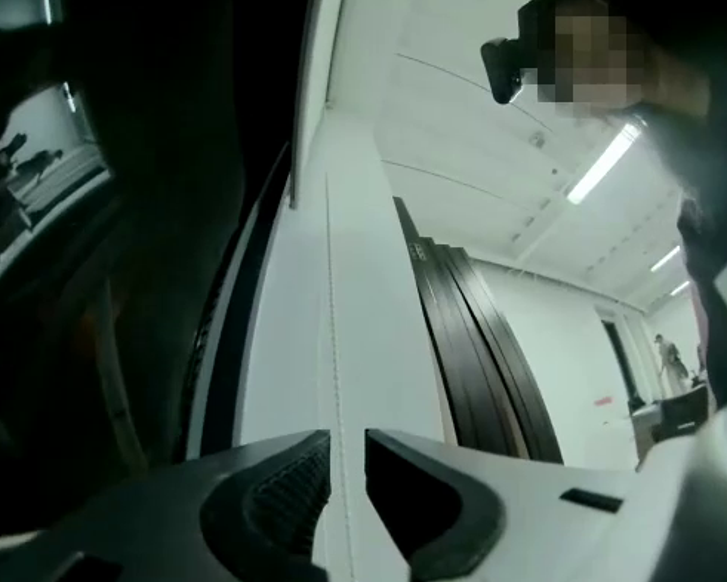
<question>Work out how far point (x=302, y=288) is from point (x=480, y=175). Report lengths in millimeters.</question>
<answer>Approximately 2187mm</answer>
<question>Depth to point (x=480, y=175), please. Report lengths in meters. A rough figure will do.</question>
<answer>Approximately 1.85m</answer>
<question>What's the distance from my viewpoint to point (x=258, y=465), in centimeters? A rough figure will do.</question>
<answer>Approximately 5cm</answer>
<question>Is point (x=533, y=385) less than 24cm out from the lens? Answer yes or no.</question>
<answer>No</answer>
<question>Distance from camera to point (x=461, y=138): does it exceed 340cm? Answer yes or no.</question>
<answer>No</answer>
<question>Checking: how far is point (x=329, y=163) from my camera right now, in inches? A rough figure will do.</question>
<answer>Approximately 24in</answer>
